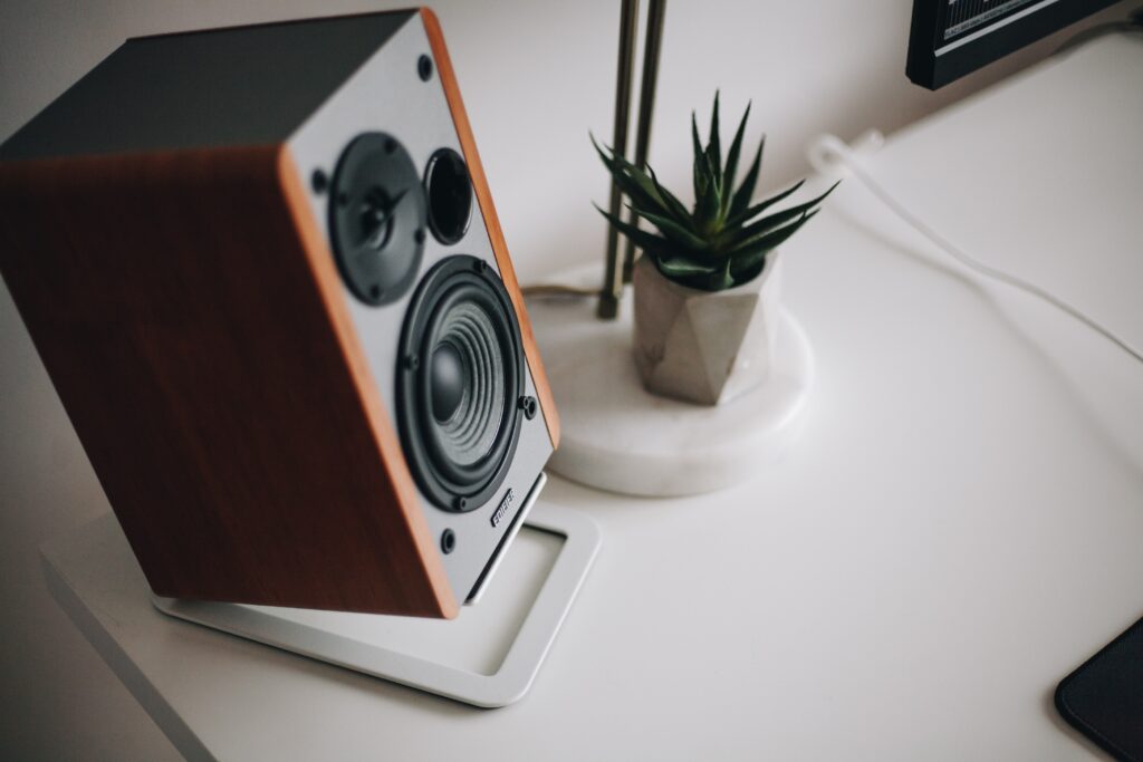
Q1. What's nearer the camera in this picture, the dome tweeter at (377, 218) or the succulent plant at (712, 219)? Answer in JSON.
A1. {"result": "dome tweeter"}

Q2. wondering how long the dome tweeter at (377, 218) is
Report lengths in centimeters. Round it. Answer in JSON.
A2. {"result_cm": 7}

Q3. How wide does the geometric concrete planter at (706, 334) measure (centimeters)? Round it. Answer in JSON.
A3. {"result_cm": 8}

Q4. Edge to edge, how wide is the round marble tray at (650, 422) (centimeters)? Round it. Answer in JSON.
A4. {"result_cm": 15}

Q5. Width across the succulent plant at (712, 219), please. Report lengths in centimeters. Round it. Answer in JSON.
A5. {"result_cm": 11}

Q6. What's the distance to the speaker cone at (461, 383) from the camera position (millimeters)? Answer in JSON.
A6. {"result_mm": 612}

